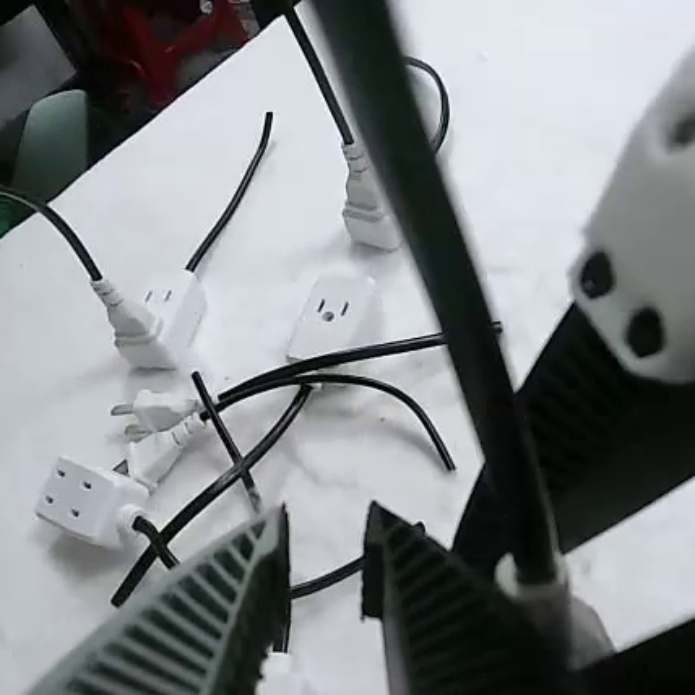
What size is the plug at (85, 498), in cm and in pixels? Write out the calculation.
Actual size ≈ 3.7 cm
Endpoints: (47, 479), (131, 521)
Apparent size = √((131 - 47)² + (521 - 479)²) = 94 px
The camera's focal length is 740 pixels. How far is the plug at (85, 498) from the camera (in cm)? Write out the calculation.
Distance = focal length · actual size / apparent size = 740 · 3.7 / 94 = 29.1 cm
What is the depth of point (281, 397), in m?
0.296
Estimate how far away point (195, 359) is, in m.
0.318
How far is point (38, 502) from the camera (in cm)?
28.1
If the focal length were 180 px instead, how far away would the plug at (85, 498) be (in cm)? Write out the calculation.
Distance = focal length · actual size / apparent size = 180 · 3.7 / 94 = 7.1 cm
